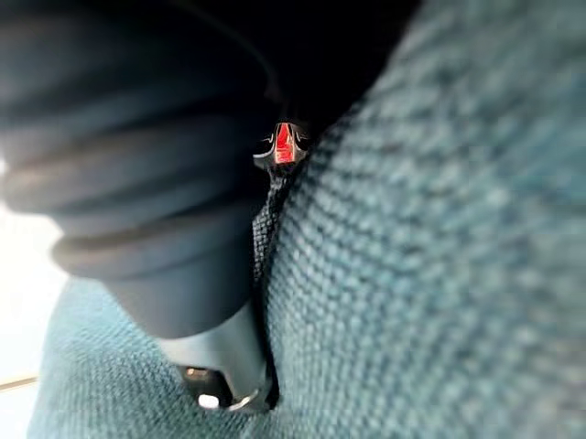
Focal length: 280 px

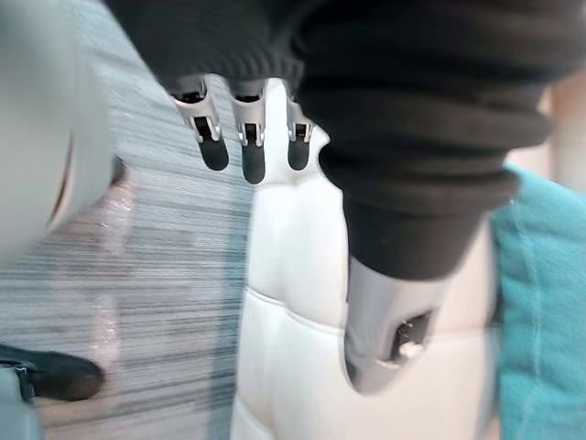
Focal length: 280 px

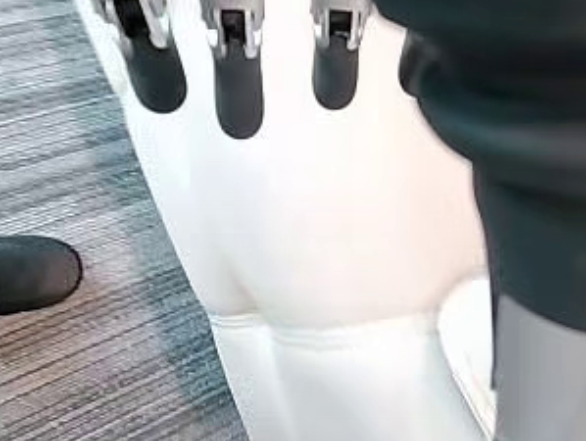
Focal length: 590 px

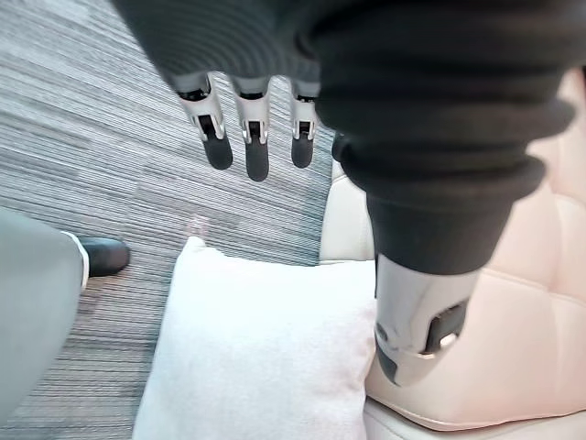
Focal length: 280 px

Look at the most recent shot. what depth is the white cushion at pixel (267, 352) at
about 35.3 cm
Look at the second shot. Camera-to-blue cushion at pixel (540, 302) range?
about 36.1 cm
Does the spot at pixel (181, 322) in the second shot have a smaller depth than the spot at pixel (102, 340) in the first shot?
no
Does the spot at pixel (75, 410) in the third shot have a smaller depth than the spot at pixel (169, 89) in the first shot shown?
no
